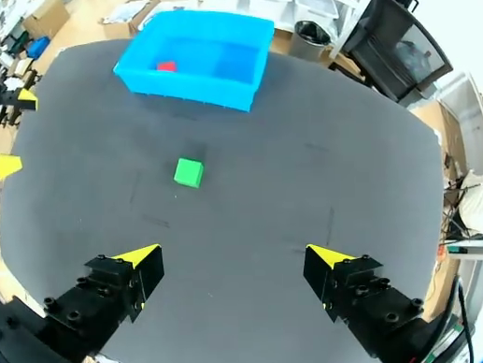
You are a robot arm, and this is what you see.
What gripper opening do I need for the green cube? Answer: around 0.04 m
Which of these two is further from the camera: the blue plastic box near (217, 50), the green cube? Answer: the blue plastic box
